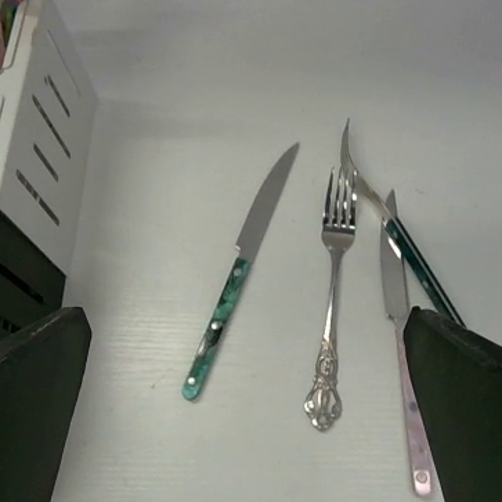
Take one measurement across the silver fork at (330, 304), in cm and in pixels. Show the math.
True size ≈ 21.3 cm
Edges: (321, 430), (341, 168)
Size in the image = √((341 − 321)² + (430 − 168)²) = 263 px
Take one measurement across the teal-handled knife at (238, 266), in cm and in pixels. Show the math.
True size ≈ 22.1 cm
Edges: (186, 398), (284, 152)
Size in the image = √((284 − 186)² + (398 − 152)²) = 265 px
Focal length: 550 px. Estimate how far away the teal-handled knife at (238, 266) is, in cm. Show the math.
Depth = focal length × true size ÷ size in the image = 550 × 22.1 ÷ 265 = 45.9 cm
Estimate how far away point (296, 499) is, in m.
0.365
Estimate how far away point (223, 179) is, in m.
0.471
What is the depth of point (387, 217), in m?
0.438
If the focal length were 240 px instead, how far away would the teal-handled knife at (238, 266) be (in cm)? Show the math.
Depth = focal length × true size ÷ size in the image = 240 × 22.1 ÷ 265 = 20.0 cm
